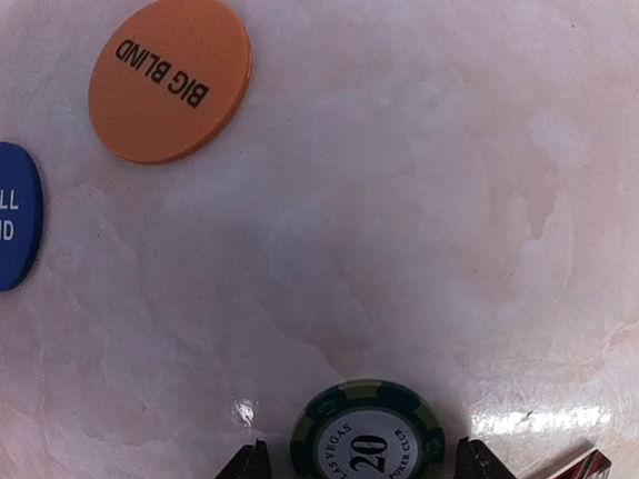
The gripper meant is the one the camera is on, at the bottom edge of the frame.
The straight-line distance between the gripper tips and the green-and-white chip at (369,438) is 0.3 inches.
